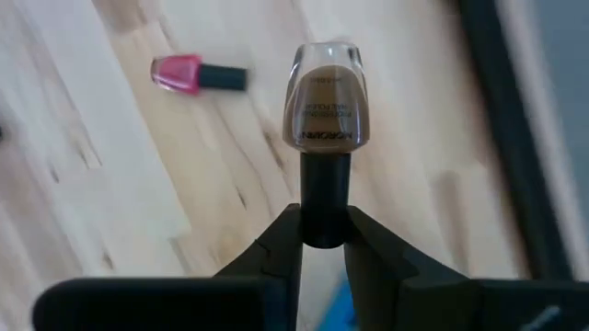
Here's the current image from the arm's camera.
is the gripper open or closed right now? it's closed around the black cap of a nail polish bottle.
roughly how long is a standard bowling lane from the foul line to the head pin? it's about 60 feet, or a little over 18 meters.
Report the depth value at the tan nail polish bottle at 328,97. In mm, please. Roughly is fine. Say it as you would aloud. eighty-seven millimetres
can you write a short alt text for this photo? a black gripper holds a brown nail polish bottle by its cap above a light wood surface, with a small pink bottle lying nearby.
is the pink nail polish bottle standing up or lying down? lying on its side
